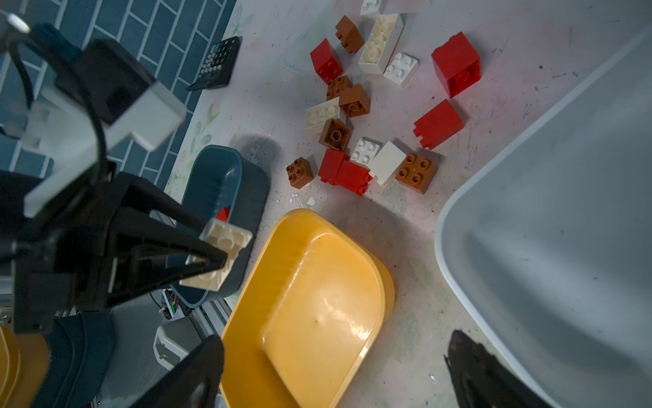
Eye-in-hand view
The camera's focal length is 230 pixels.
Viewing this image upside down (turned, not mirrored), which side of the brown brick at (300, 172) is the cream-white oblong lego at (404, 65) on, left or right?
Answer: Left
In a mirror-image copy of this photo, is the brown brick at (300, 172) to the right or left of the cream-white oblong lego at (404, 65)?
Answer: Right
